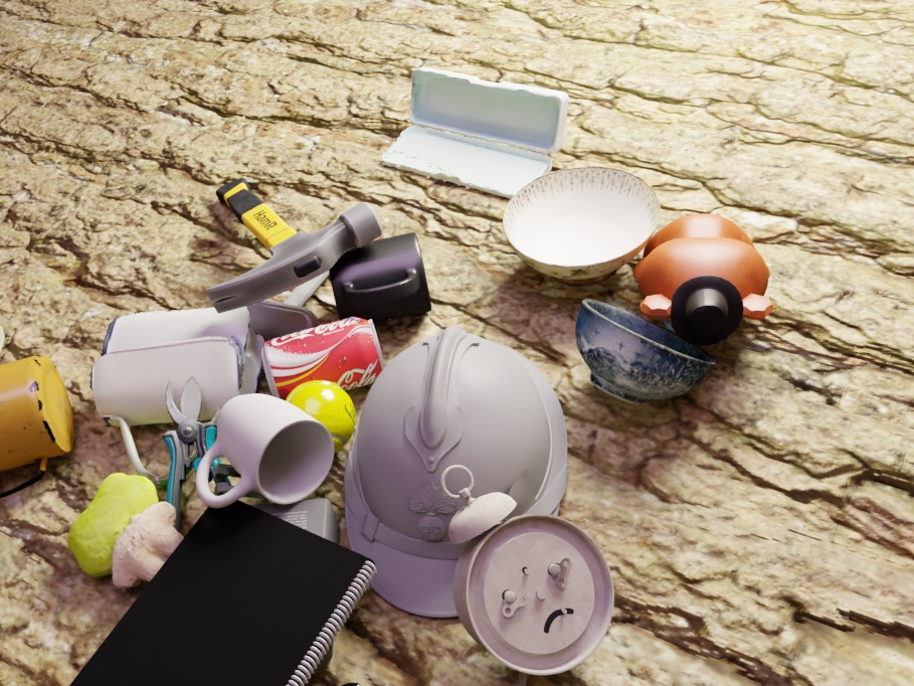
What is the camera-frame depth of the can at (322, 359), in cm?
84.6
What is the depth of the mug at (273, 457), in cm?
73.8
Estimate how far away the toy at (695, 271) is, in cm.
79.1
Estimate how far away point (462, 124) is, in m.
1.000
